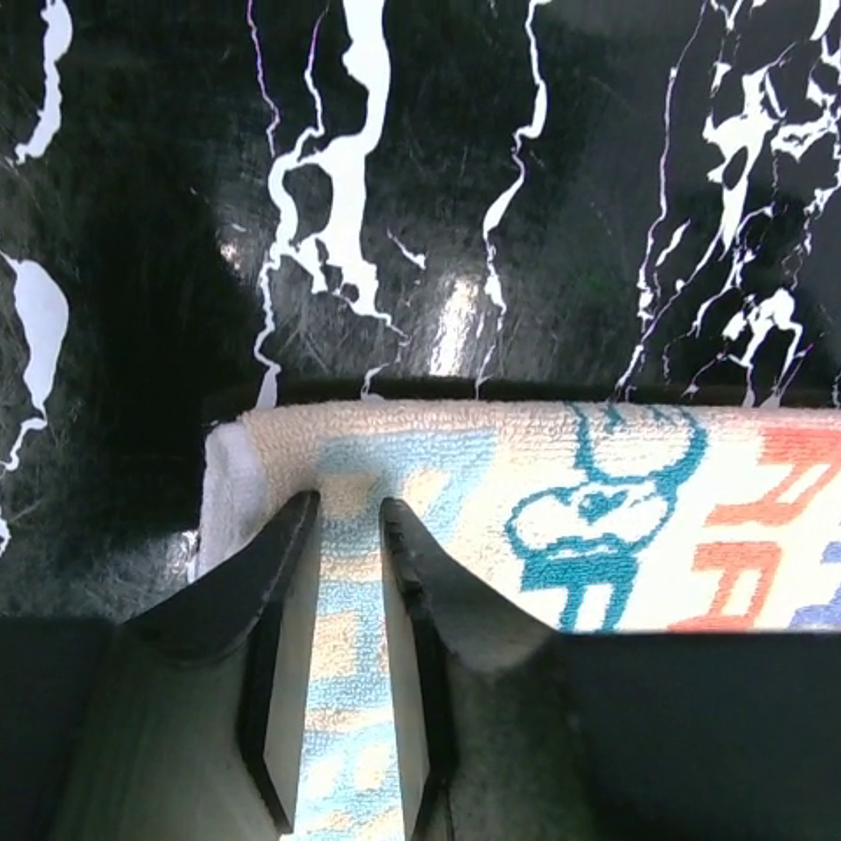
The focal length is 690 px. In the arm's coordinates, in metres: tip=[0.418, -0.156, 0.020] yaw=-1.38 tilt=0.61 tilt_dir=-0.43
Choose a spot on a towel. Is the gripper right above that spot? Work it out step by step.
Towel: at (612, 517)
Spot straight below the gripper: (343, 509)
Gap right in the image ≈ 0.074 m
Gap up in the image ≈ -0.014 m
Image right, in the arm's axes = (cos(yaw), sin(yaw)) = (cos(-1.38), sin(-1.38)) = (0.190, -0.982)
Image up, in the arm's axes = (-sin(yaw), cos(yaw)) = (0.982, 0.190)
Move = gap right * image right + gap up * image up = 0.074 * (0.190, -0.982) + (-0.014) * (0.982, 0.190) = (0.000, -0.075) m
Target = tip + move = (0.418, -0.156) + (0.000, -0.075) = (0.418, -0.231) m
Length of the move = sqrt(0.000^2 + (-0.075)^2) = 0.075 m
Lined up (within 0.02 m)? 0.075 >= 0.02, so no
